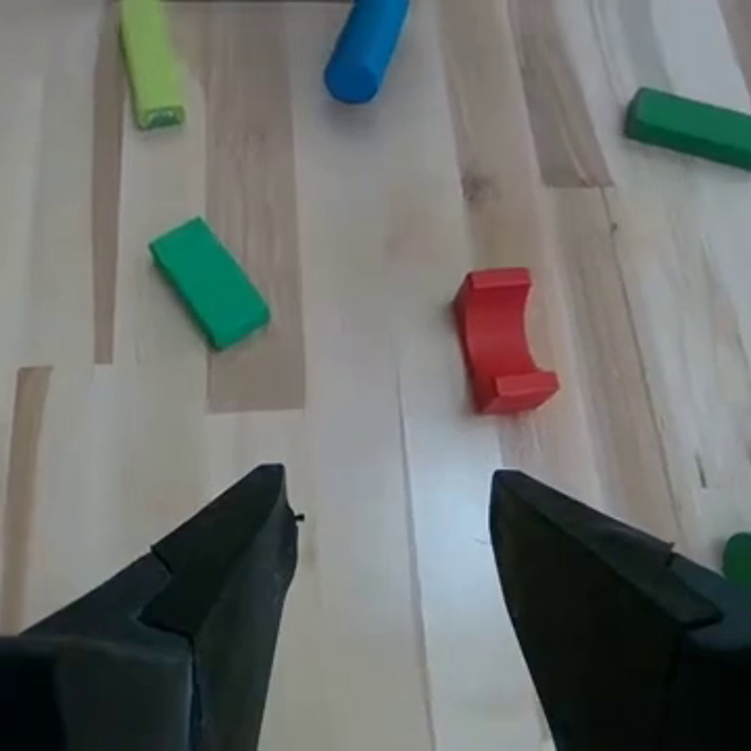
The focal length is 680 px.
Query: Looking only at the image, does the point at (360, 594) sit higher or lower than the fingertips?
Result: The point at (360, 594) is lower in the image.
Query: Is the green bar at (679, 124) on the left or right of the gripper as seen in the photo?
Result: With the gripper as reference, the green bar at (679, 124) sits to the right.
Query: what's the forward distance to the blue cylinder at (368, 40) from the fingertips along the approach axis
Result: Ignoring sideways offset, the blue cylinder at (368, 40) is ahead of the fingertips along the approach axis by 29.2 centimeters.
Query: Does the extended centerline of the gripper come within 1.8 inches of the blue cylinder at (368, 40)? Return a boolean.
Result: false
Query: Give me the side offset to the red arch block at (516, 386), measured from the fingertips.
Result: The side offset from the fingertips to the red arch block at (516, 386) works out to 6.8 centimeters to the right.
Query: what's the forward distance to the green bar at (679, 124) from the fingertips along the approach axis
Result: Projected onto the approach axis, the distance from the fingertips to the green bar at (679, 124) comes to 28.7 centimeters.
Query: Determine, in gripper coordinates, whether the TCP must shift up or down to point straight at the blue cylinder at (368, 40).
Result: In the gripper's own frame, the vertical direction toward the blue cylinder at (368, 40) is up.
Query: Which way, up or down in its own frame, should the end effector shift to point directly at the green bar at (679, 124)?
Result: In the gripper frame, pointing straight at the green bar at (679, 124) requires the gripper to move up.
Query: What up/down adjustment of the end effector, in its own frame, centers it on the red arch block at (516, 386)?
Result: In the gripper's own frame, the vertical correction needed to align with the red arch block at (516, 386) is 5.0 centimeters down.
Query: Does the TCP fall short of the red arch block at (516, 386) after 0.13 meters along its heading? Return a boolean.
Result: true
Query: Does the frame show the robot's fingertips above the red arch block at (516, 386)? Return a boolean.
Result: False.
